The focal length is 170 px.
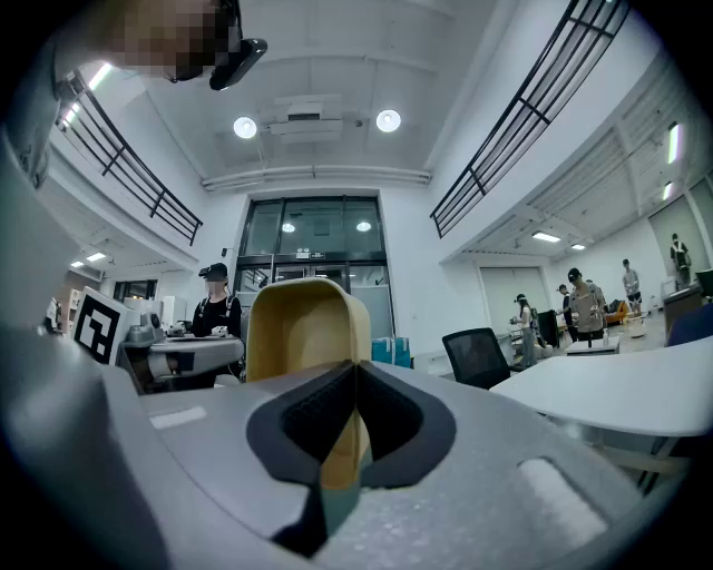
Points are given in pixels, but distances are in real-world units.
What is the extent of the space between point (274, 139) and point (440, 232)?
4405 millimetres

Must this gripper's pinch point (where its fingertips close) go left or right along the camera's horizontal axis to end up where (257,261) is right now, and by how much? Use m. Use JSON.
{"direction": "left", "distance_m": 2.128}

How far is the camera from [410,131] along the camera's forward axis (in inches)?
117.63

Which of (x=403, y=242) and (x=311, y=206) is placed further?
(x=311, y=206)

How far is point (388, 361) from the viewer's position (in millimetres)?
2007

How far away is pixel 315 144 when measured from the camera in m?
3.296

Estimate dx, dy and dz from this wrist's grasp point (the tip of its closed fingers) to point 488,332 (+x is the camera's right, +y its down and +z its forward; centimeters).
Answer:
(101.7, 33.4, 96.8)

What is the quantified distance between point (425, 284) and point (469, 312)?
1191mm

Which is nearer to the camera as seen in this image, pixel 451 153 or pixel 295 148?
pixel 451 153

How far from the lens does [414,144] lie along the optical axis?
10.732ft

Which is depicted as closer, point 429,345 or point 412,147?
point 429,345

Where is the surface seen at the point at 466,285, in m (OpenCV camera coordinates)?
(2.432, 0.087, 3.365)

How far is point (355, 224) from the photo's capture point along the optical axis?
392.5 cm

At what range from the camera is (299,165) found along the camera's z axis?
3.589m

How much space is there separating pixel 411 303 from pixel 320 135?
155.70 inches

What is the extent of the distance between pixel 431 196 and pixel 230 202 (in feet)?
16.677

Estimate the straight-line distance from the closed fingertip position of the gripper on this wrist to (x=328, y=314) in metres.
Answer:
0.047

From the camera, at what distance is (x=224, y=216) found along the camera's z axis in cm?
339.5

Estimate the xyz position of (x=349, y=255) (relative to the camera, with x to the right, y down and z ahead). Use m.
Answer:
(-0.140, -0.554, 3.557)

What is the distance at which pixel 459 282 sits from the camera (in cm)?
337.2

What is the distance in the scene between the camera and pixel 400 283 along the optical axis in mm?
3271

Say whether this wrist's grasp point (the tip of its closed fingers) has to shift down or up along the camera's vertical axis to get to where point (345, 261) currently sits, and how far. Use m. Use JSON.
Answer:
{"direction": "up", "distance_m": 0.484}

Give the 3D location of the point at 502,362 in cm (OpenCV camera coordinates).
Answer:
(104.7, 57.6, 91.8)

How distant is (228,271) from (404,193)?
445.7 cm

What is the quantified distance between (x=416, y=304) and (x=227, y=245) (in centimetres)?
419.8
